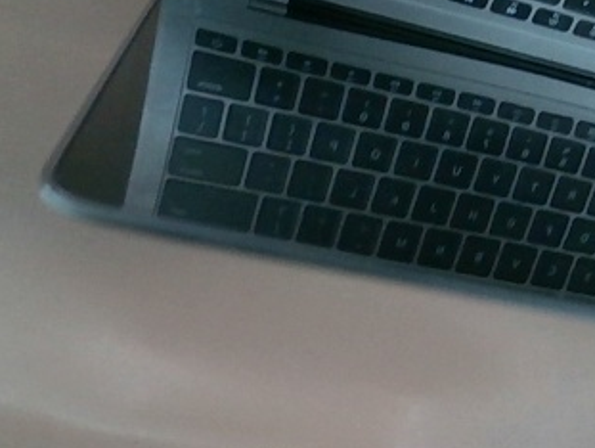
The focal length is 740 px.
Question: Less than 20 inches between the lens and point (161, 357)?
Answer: yes

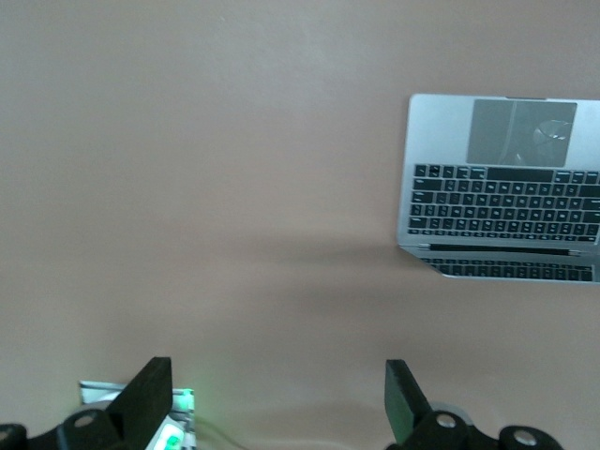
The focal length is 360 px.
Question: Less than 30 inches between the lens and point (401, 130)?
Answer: yes

